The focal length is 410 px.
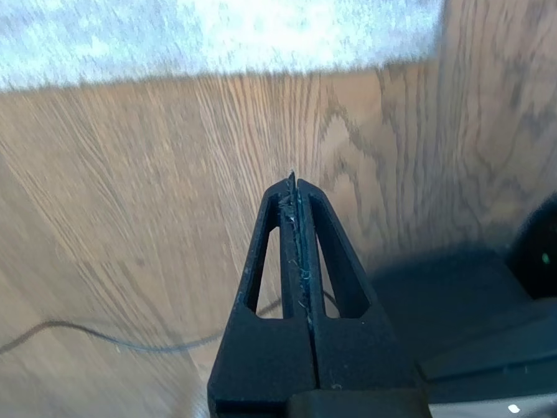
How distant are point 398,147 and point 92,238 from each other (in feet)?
1.43

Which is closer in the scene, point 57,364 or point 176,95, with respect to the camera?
point 176,95

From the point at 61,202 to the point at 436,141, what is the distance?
480mm

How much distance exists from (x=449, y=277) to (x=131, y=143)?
1.358 feet

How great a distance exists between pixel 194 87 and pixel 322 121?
0.14 meters

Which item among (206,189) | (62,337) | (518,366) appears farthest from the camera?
(62,337)

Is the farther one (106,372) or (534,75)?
(106,372)

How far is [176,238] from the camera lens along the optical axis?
1.855 feet

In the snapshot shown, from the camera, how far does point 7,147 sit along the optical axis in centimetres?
46.9

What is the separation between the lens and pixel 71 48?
0.38 meters

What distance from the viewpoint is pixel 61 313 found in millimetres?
695

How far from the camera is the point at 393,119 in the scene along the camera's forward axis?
44.0cm

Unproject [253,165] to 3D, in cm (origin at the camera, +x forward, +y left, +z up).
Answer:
(48.2, 3.1, 5.2)

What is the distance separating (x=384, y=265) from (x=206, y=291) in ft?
0.92

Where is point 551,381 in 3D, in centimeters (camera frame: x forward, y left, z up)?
(30.8, -20.7, -13.1)

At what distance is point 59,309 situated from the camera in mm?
686

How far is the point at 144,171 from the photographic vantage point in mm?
489

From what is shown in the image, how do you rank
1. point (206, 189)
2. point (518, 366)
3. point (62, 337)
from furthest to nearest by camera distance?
point (62, 337) > point (206, 189) > point (518, 366)

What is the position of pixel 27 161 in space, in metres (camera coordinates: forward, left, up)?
(0.481, 0.313, 0.060)

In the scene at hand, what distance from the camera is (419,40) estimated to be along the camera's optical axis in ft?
1.20

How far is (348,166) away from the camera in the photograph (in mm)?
482

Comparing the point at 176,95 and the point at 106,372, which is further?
the point at 106,372

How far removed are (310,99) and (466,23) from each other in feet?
0.52
